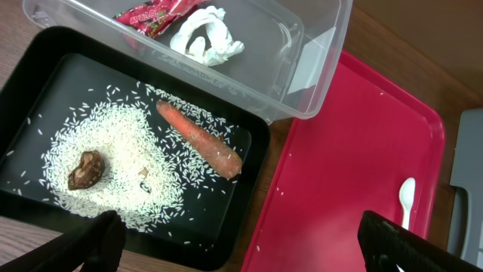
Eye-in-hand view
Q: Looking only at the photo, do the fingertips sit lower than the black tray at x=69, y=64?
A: yes
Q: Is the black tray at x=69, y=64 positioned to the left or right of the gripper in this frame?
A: left
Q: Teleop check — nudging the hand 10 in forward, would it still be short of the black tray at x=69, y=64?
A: no
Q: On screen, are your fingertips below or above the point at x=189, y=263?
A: above
